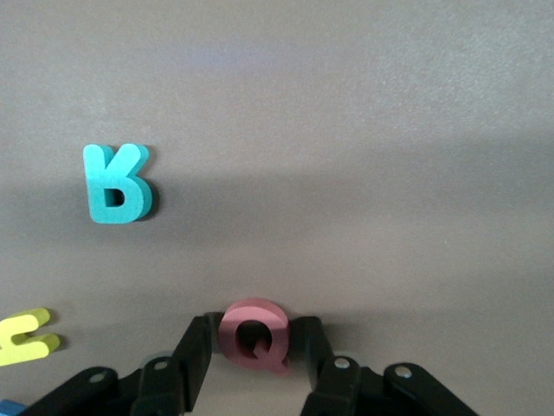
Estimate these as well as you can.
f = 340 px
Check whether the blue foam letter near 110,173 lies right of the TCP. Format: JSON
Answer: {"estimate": false}
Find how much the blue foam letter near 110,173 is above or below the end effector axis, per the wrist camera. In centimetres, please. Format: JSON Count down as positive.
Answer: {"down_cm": -7.7}
